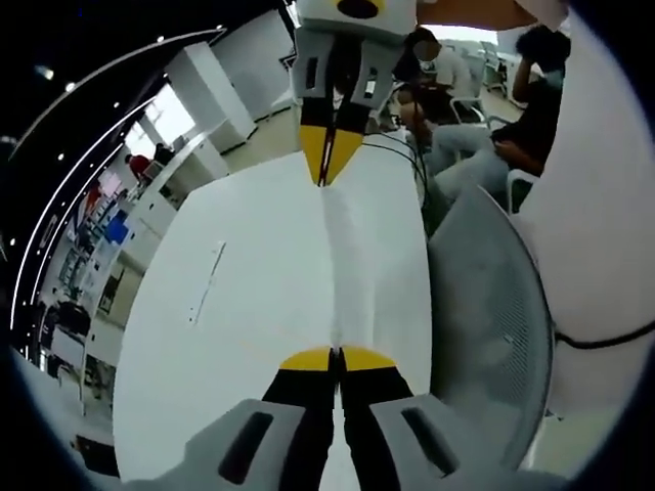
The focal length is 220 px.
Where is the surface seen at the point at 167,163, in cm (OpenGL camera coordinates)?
(-304.9, 151.5, -289.1)

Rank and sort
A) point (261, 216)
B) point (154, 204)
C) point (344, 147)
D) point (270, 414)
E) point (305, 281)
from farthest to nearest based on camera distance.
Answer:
point (154, 204)
point (261, 216)
point (305, 281)
point (344, 147)
point (270, 414)

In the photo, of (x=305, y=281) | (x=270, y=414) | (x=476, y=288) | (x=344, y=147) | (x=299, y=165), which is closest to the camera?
(x=270, y=414)

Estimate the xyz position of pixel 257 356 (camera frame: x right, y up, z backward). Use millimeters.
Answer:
(-154, -225, -379)

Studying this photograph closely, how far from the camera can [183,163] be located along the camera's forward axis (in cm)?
234.2

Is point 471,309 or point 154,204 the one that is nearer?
point 471,309

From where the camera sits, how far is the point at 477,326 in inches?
9.62

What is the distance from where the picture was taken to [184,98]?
268.0 centimetres

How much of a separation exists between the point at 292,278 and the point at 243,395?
0.282 meters

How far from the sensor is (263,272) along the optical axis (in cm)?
50.4

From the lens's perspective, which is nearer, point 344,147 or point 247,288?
point 344,147

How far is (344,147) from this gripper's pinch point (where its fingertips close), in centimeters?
12.4

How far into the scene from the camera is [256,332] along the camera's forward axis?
0.413 meters

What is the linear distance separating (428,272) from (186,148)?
146.12 inches

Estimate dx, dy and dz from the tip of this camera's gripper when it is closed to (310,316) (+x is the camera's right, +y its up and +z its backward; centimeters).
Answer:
(-4.1, -8.6, -27.6)

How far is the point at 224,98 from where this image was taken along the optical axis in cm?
295.8

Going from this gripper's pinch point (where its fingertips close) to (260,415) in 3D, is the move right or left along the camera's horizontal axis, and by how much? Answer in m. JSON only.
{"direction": "left", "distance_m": 0.020}

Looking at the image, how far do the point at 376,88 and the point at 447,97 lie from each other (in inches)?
69.97

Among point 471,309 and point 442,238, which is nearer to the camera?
point 471,309

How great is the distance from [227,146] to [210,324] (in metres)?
4.215

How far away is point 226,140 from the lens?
3.492 metres

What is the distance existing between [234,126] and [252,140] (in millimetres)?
464

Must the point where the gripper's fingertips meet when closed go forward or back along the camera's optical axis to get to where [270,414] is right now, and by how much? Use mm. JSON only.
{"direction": "back", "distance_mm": 75}

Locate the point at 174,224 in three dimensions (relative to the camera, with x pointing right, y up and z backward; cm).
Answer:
(-84.2, 11.2, -91.9)

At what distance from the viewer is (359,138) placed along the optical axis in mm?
143

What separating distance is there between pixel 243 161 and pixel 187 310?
10.230 ft

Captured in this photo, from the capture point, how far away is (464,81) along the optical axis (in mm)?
1026
